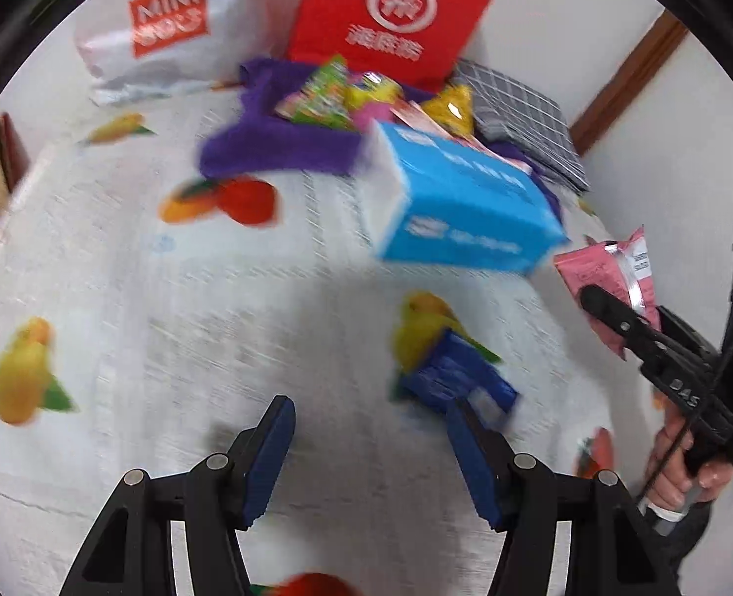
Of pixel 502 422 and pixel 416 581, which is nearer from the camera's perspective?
pixel 416 581

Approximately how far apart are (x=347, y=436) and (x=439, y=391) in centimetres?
4.9

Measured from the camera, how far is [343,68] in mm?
195

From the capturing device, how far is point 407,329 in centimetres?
17.1

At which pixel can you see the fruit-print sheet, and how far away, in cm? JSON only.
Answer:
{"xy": [178, 302], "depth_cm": 13.4}

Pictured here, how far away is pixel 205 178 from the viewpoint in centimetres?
18.4

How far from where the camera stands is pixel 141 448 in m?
0.091

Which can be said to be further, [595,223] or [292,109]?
[595,223]

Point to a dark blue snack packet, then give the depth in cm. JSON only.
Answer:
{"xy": [454, 376], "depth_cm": 14.4}

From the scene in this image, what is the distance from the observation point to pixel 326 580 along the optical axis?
0.085 meters

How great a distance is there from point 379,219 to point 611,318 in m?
0.158

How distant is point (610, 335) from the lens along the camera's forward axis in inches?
5.95

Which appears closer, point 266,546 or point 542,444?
point 266,546

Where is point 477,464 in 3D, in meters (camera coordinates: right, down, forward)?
(0.033, 0.049, 0.075)

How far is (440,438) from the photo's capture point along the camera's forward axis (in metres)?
0.140

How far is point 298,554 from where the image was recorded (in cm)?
9.0

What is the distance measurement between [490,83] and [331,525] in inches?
25.18

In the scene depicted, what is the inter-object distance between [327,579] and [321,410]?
0.081 m

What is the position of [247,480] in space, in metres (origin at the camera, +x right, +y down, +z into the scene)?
(-0.031, 0.046, 0.064)
